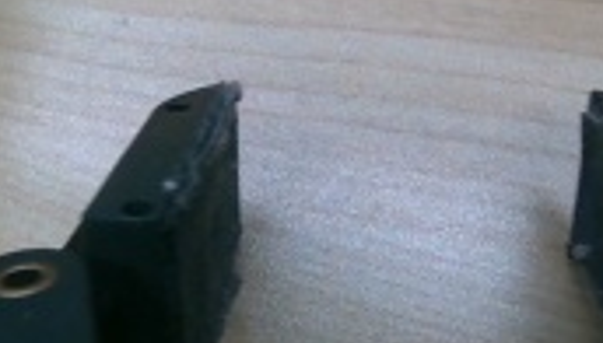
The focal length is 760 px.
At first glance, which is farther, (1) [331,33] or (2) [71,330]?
(1) [331,33]

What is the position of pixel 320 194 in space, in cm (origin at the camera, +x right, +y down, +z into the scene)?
(0.3, 0.3, 11.3)

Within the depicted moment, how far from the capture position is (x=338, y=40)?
124 mm

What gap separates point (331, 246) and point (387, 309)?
0.012 meters

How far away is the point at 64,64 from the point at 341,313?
0.060m

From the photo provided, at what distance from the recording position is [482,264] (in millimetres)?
107

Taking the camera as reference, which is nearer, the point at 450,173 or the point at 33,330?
the point at 33,330

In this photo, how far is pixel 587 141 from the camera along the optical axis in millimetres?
91

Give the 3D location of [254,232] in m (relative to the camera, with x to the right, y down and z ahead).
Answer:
(-0.007, 0.009, 0.111)

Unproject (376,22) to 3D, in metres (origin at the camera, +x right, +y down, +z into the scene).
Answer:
(0.013, -0.025, 0.126)

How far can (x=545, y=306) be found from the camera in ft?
0.341

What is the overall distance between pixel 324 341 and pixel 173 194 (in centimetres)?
4.1

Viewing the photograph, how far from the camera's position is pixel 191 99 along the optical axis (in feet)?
0.301

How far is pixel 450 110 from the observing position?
118 millimetres

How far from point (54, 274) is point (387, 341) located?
51 mm

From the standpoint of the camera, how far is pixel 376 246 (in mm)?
109

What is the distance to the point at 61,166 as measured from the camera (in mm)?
116

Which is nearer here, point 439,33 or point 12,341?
point 12,341

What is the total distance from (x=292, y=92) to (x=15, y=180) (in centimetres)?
4.3

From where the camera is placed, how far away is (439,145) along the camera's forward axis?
0.115 metres
